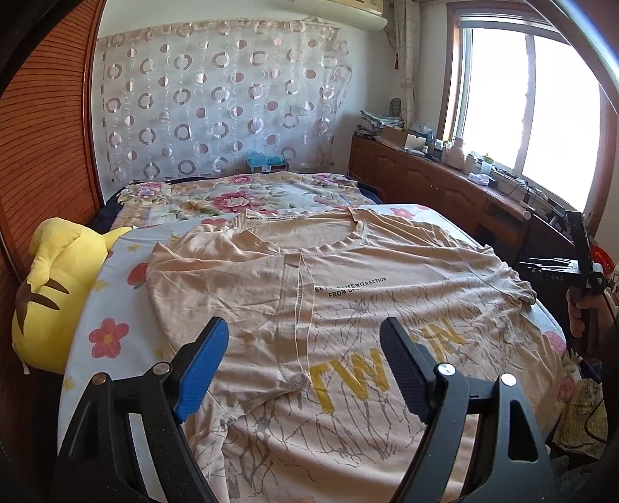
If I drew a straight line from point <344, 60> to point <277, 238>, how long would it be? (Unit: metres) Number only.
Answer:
2.190
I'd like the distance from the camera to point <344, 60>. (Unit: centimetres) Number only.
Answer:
157.0
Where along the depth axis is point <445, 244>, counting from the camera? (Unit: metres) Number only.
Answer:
0.372
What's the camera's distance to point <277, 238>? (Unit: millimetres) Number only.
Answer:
343
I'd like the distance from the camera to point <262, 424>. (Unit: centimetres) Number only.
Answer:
14.2
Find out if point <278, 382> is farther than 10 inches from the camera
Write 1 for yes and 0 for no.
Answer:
0
